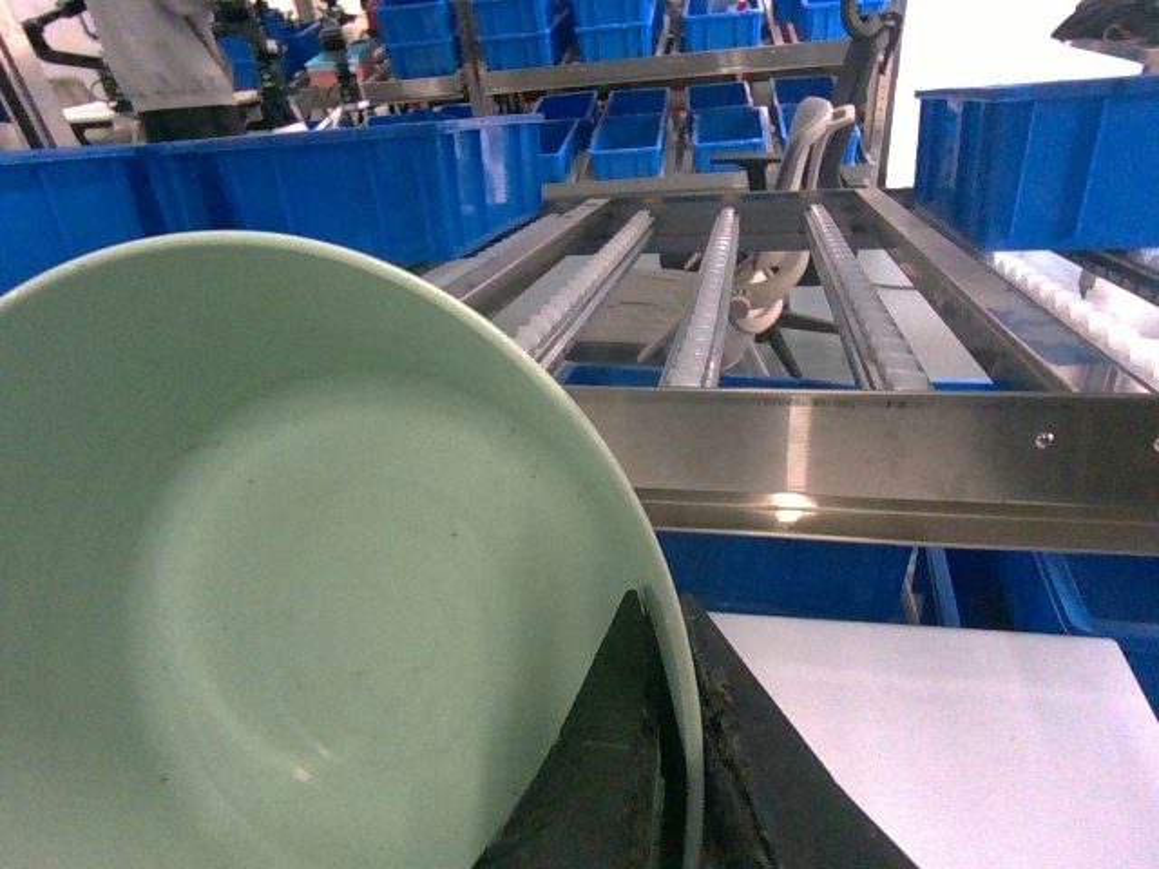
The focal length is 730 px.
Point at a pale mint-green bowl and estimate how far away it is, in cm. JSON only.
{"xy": [323, 547], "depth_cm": 12.8}
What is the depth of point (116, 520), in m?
0.125
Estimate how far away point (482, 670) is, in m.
0.122
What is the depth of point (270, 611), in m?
0.131
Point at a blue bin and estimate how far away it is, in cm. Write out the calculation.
Position in the image: (1033, 167)
Edges: (1036, 85), (1036, 248)
Size in pixels = 248 − 85 = 163 px
Physical size ≈ 16.5 cm
Depth = focal length × physical size / size in pixels = 730 × 16.5 / 163 = 73.9 cm
